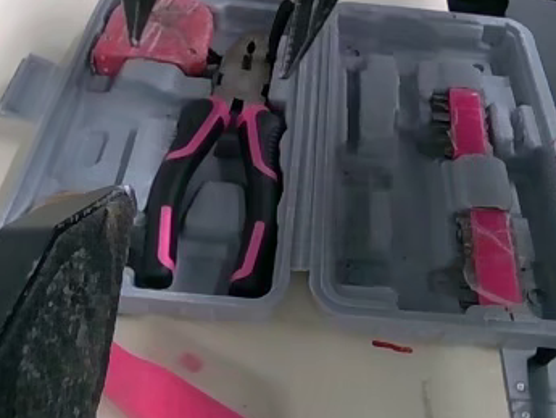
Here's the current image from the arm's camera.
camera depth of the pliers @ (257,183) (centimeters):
26.7
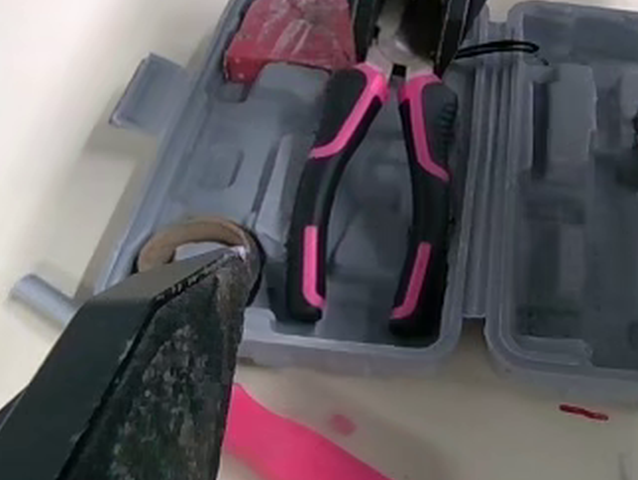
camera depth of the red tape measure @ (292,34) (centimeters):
32.6
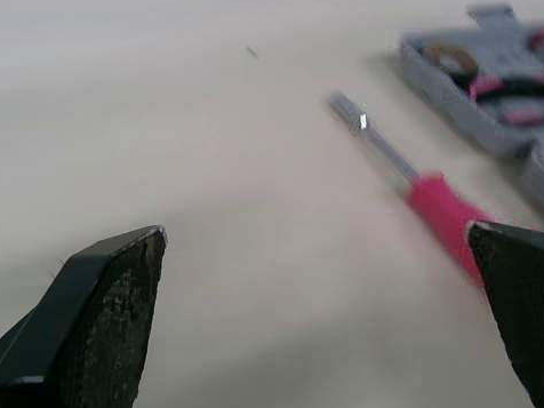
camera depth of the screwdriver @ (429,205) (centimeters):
20.4
